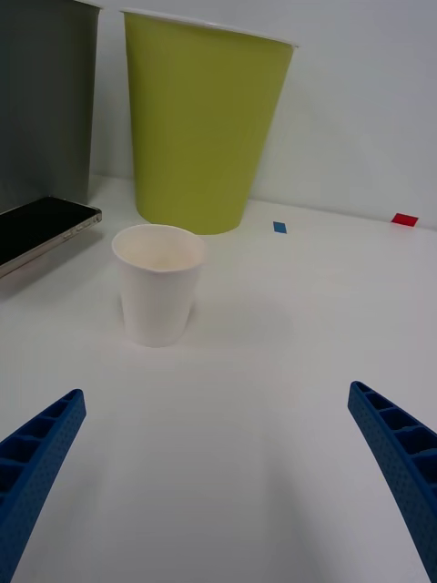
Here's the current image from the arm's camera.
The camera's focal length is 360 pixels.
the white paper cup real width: 5.6 cm
